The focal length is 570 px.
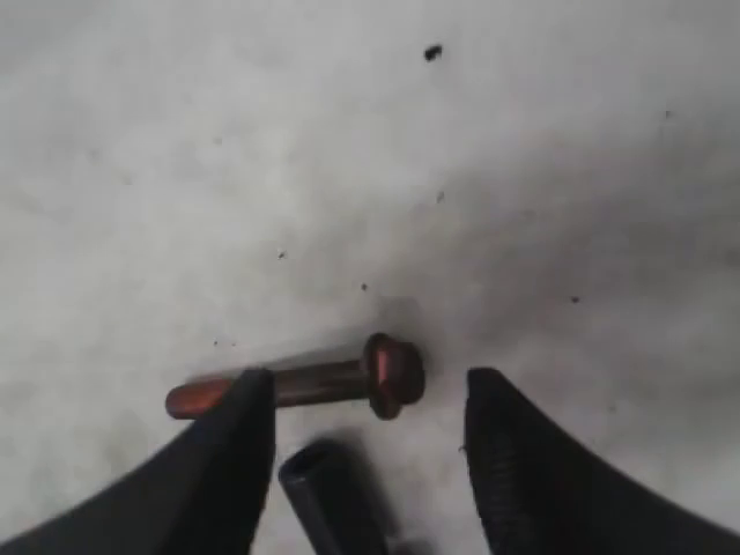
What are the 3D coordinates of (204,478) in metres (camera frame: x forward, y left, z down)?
(0.076, 0.022, 0.030)

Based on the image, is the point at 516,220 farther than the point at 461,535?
No

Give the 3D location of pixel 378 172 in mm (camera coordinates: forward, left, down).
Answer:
(139, -2, -20)

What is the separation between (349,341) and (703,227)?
8.8 cm

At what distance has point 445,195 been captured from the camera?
13.6 cm

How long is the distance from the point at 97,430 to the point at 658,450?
6.49 inches

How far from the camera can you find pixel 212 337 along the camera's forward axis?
16.4 centimetres

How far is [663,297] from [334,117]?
0.09m

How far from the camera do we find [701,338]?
127 millimetres

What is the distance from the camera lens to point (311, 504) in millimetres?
150

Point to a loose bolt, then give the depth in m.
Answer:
(295, 385), 0.148 m

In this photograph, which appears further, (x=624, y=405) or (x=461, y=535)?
(x=461, y=535)

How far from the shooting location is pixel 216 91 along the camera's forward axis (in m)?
0.15

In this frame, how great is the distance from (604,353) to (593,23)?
2.90 inches

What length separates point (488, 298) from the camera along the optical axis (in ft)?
0.45

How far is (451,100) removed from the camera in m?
0.13

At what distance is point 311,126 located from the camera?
14.1 cm
